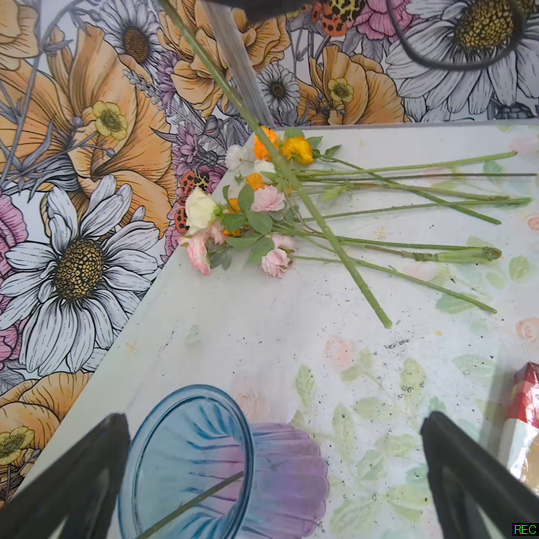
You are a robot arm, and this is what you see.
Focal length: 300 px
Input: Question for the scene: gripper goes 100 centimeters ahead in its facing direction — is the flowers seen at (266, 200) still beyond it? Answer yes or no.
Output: no
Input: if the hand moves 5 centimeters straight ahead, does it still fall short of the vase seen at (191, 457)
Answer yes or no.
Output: yes
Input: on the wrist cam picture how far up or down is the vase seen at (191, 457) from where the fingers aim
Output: down 14.3 centimeters
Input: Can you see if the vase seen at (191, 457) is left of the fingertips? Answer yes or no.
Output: yes
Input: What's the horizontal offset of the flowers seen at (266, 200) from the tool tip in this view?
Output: left 1.0 centimeters
